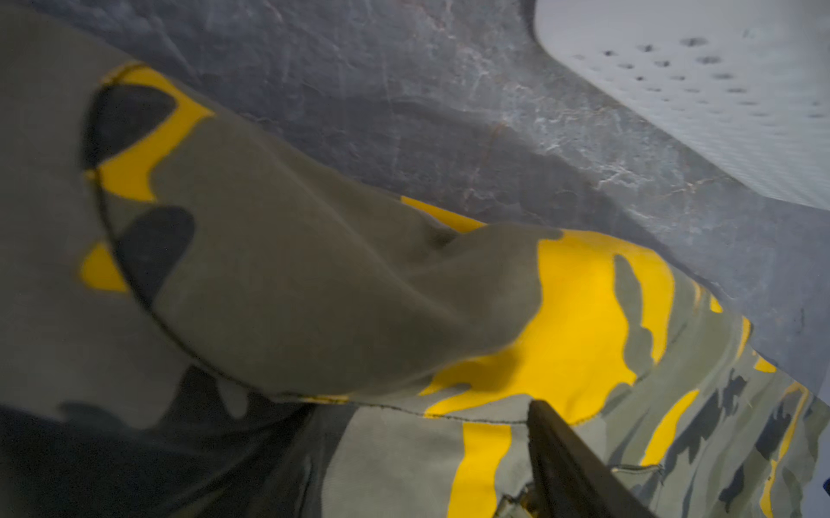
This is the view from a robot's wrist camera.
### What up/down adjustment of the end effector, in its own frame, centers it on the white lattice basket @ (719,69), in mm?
up: 96

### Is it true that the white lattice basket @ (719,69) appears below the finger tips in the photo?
no

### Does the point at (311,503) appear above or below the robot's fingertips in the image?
below

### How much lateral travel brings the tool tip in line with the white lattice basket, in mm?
right: 96

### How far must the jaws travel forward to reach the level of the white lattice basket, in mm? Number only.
45

